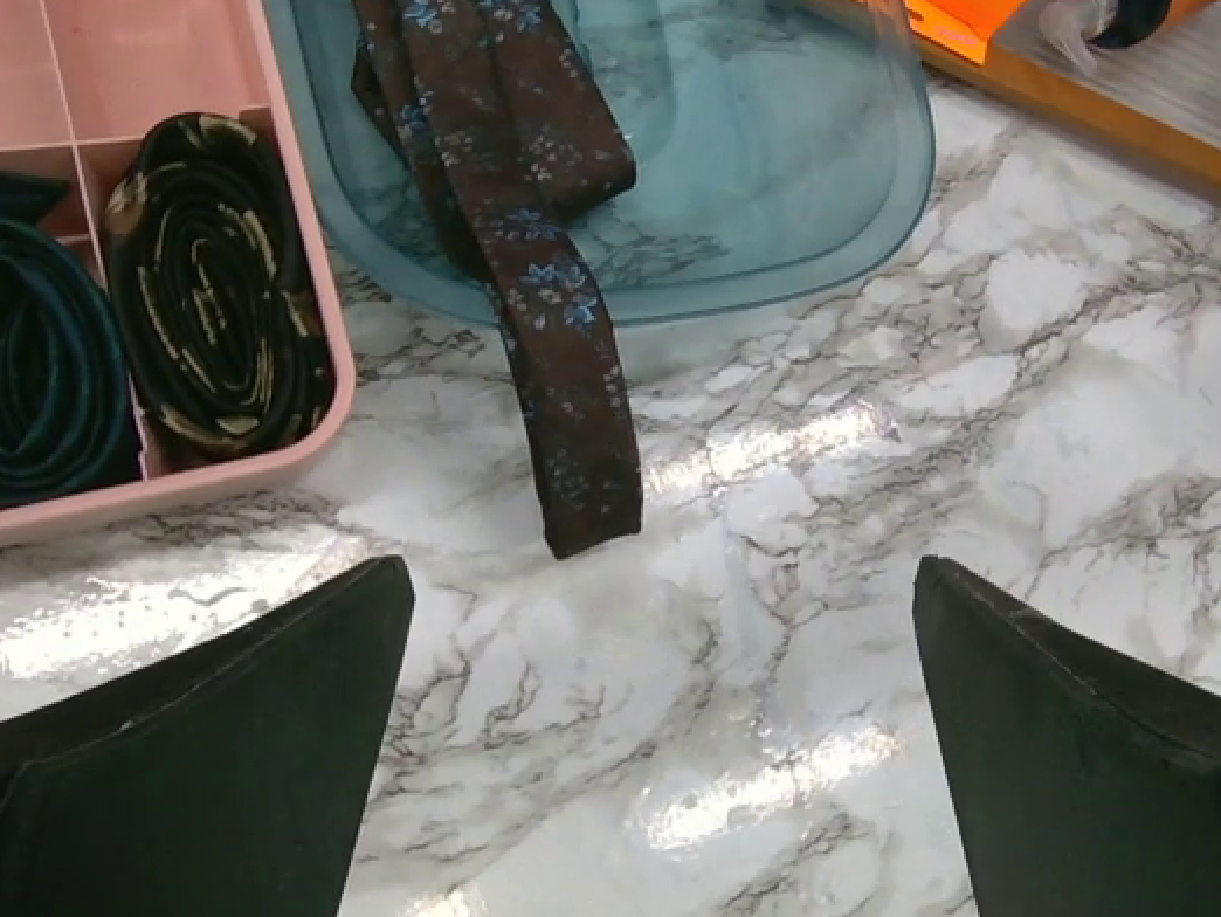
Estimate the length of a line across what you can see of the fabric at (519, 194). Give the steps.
Physical size: about 8.4 cm
Edge pixels: (438, 229), (628, 148)
Apparent size = sqrt((628 - 438)^2 + (229 - 148)^2) = 207 px
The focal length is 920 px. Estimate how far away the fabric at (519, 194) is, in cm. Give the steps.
Distance = focal length * physical size / apparent size = 920 * 8.4 / 207 = 37.3 cm
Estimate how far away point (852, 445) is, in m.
0.431
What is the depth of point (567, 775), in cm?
36.5
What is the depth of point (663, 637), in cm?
38.7
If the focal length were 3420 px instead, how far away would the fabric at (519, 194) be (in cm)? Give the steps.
Distance = focal length * physical size / apparent size = 3420 * 8.4 / 207 = 138.8 cm
